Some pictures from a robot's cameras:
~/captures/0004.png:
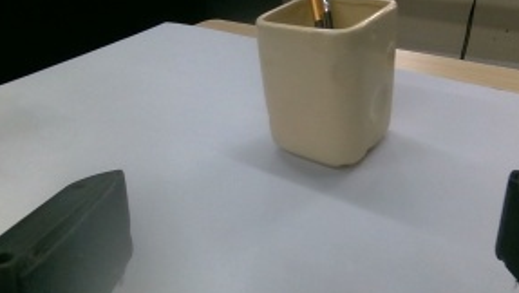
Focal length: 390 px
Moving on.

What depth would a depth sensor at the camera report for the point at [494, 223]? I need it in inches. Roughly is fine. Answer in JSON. {"estimate_in": 9}
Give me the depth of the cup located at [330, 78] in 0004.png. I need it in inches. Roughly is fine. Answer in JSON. {"estimate_in": 10}
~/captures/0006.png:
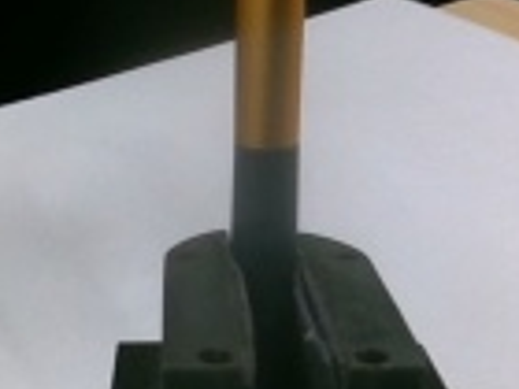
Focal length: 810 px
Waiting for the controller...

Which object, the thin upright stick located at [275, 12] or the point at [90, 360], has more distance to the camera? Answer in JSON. {"estimate": "point at [90, 360]"}
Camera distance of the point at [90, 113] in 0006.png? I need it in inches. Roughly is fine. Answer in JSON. {"estimate_in": 20}
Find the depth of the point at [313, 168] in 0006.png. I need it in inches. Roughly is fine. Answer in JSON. {"estimate_in": 17}
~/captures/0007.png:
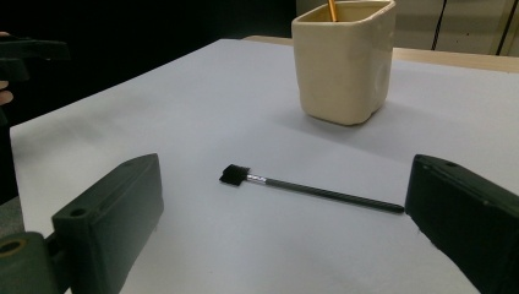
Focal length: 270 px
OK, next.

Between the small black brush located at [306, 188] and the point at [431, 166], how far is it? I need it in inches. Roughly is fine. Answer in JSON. {"estimate_in": 6}
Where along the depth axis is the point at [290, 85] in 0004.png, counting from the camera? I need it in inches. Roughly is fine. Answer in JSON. {"estimate_in": 11}
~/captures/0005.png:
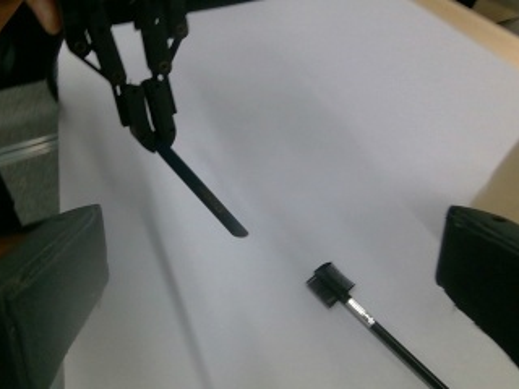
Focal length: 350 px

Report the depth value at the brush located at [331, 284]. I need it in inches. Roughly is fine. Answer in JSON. {"estimate_in": 10}
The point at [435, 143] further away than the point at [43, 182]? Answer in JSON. {"estimate": false}
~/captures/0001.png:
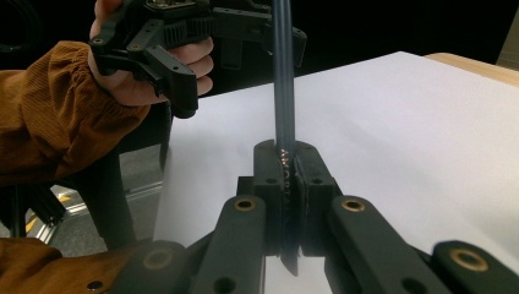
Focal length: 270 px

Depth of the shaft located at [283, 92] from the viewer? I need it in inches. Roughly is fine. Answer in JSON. {"estimate_in": 4}
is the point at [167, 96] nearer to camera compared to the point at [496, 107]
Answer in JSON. {"estimate": true}
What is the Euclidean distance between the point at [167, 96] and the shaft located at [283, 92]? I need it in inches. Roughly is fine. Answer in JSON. {"estimate_in": 3}
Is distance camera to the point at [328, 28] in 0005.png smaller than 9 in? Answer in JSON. {"estimate": false}
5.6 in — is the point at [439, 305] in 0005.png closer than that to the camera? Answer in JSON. {"estimate": false}
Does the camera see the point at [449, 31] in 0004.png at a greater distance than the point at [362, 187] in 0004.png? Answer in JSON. {"estimate": true}
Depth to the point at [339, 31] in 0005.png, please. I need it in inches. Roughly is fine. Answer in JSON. {"estimate_in": 18}
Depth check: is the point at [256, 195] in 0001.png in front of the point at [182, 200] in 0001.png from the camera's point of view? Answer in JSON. {"estimate": true}
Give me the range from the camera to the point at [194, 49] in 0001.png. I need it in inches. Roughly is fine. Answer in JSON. {"estimate_in": 8}
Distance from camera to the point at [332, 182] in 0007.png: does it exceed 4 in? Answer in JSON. {"estimate": true}
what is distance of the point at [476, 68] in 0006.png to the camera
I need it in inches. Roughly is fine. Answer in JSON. {"estimate_in": 20}
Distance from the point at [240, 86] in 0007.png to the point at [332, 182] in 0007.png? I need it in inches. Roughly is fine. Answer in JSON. {"estimate_in": 10}
